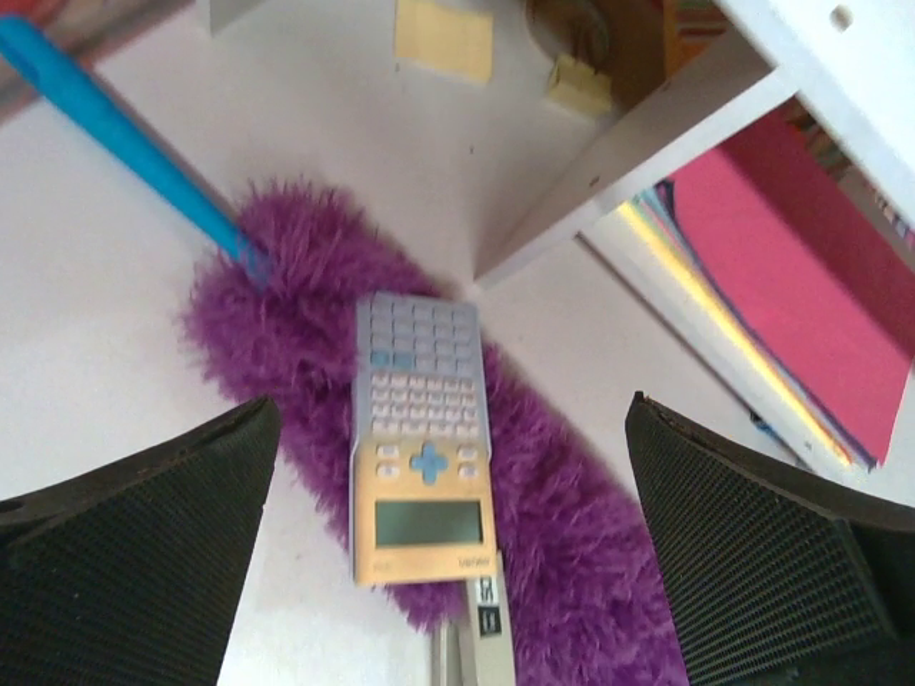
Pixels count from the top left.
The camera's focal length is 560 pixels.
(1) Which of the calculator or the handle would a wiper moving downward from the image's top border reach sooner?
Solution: the handle
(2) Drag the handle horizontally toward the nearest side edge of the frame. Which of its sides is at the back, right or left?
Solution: right
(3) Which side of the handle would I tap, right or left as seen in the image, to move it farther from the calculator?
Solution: right
